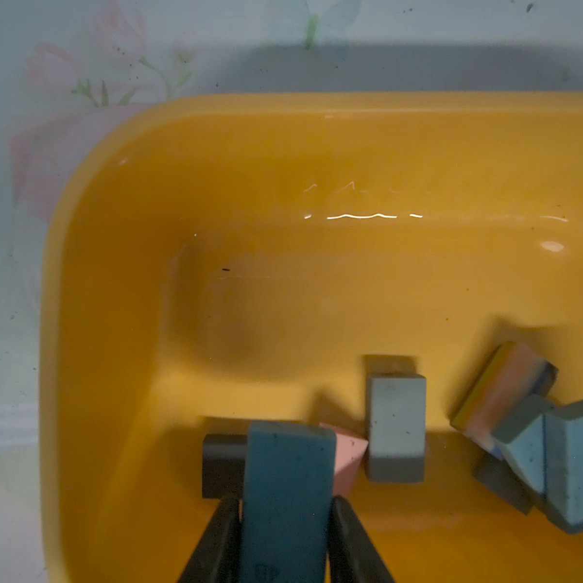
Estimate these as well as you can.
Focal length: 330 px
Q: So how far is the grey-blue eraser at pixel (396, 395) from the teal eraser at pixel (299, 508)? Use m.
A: distance from the grey-blue eraser at pixel (396, 395) to the teal eraser at pixel (299, 508) is roughly 0.077 m
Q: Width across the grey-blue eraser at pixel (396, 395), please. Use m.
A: The real width of the grey-blue eraser at pixel (396, 395) is roughly 0.025 m.
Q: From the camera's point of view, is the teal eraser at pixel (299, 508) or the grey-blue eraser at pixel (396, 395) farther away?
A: Of the grey-blue eraser at pixel (396, 395) and the teal eraser at pixel (299, 508), the one farther from the camera is the grey-blue eraser.
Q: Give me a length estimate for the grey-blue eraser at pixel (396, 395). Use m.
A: The overall length of the grey-blue eraser at pixel (396, 395) works out to 0.044 m.
